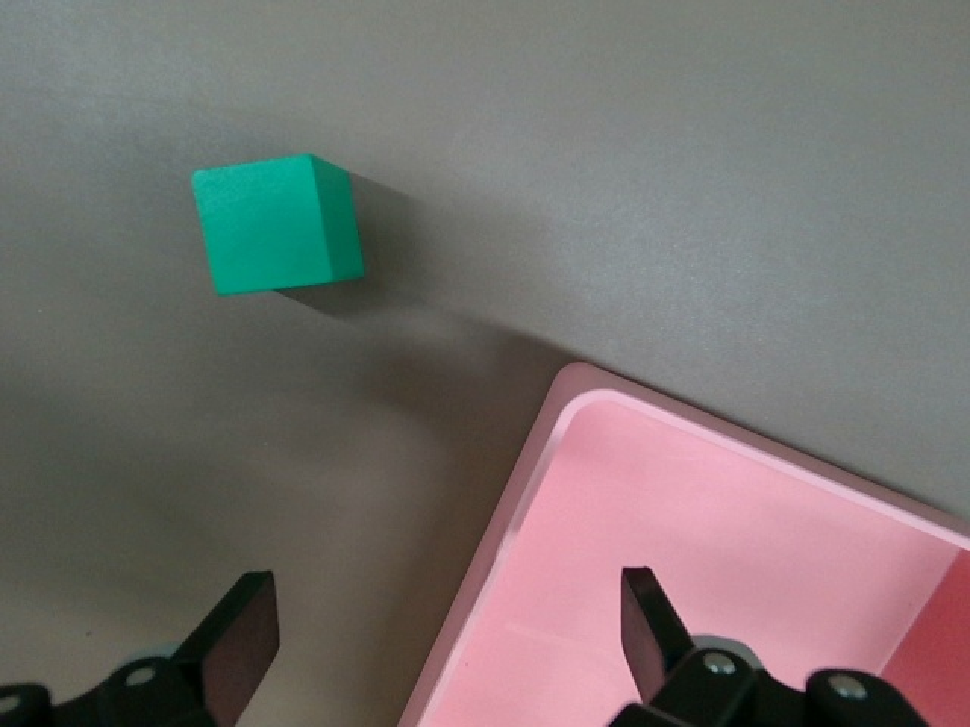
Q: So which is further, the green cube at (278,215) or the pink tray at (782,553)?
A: the pink tray
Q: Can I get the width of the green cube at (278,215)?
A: 6.1cm
